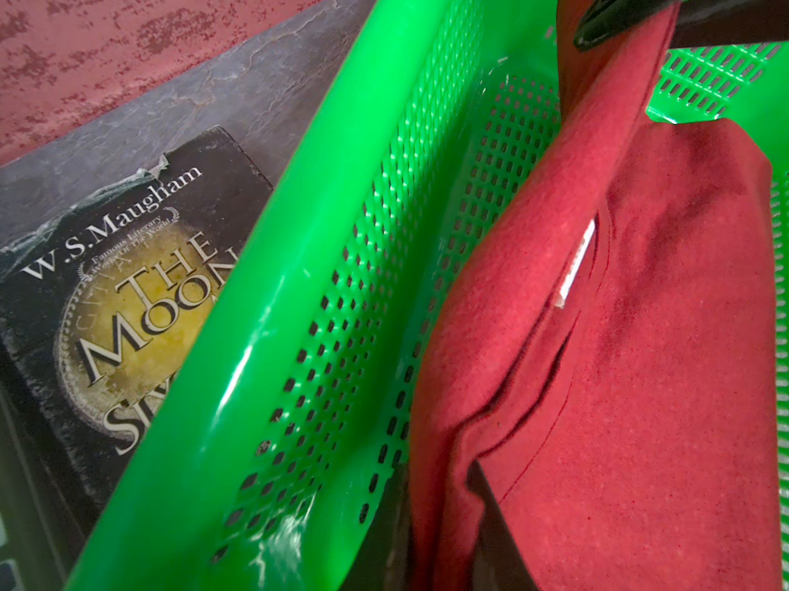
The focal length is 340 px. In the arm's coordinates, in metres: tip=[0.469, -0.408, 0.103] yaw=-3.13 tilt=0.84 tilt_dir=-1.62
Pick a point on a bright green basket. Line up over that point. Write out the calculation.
Bright green basket: at (295, 453)
Where the gripper would land: (438, 477)
Gap right in the picture ≈ -0.045 m
Gap up in the picture ≈ 0.006 m
Picture right, in the arm's axes = (cos(yaw), sin(yaw)) = (cos(-3.13), sin(-3.13)) = (-1.000, -0.012)
Picture up, in the arm's axes = (-sin(yaw), cos(yaw)) = (0.012, -1.000)
Move = gap right * picture right + gap up * picture up = -0.045 * (-1.000, -0.012) + 0.006 * (0.012, -1.000) = (0.045, -0.005) m
Goal = tip + move = (0.469, -0.408) + (0.045, -0.005) = (0.514, -0.413) m
Length of the move = sqrt(0.045^2 + (-0.005)^2) = 0.045 m
Lined up before the move (within 0.02 m)? 0.045 >= 0.02, so no
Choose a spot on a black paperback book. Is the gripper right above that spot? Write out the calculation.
Black paperback book: at (92, 301)
Where the gripper would land: (438, 477)
Gap right in the picture ≈ -0.171 m
Gap up in the picture ≈ 0.069 m
Picture right, in the arm's axes = (cos(yaw), sin(yaw)) = (cos(-3.13), sin(-3.13)) = (-1.000, -0.012)
Picture up, in the arm's axes = (-sin(yaw), cos(yaw)) = (0.012, -1.000)
Move = gap right * picture right + gap up * picture up = -0.171 * (-1.000, -0.012) + 0.069 * (0.012, -1.000) = (0.172, -0.067) m
Goal = tip + move = (0.469, -0.408) + (0.172, -0.067) = (0.641, -0.475) m
Length of the move = sqrt(0.172^2 + (-0.067)^2) = 0.185 m
Lined up (within 0.02 m)? 0.185 >= 0.02, so no
